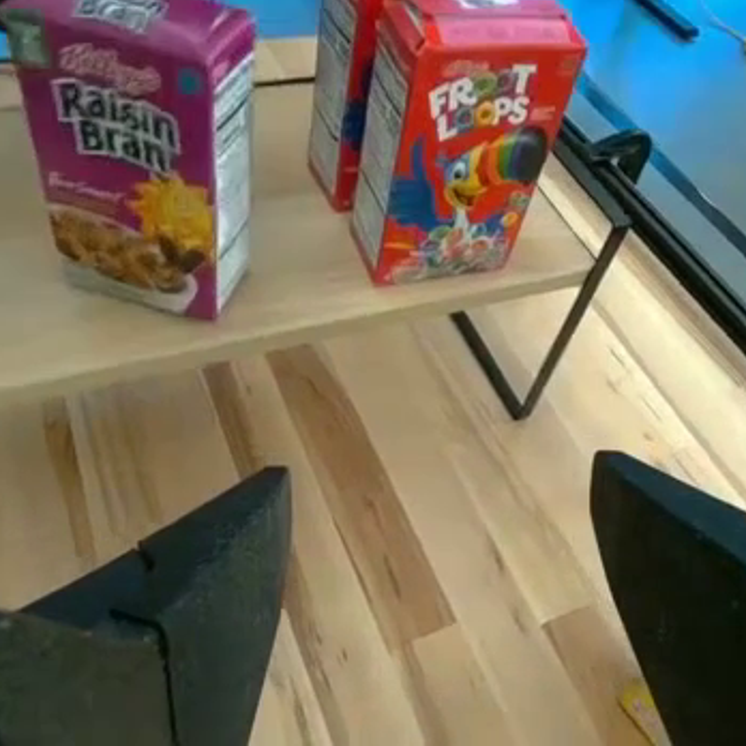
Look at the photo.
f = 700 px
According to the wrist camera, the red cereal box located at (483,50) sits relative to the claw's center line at 7cm up.
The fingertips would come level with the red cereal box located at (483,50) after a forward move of 19cm.
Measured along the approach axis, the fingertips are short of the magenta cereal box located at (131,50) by 15cm.
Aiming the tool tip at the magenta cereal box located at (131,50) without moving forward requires 9cm left and 7cm up.
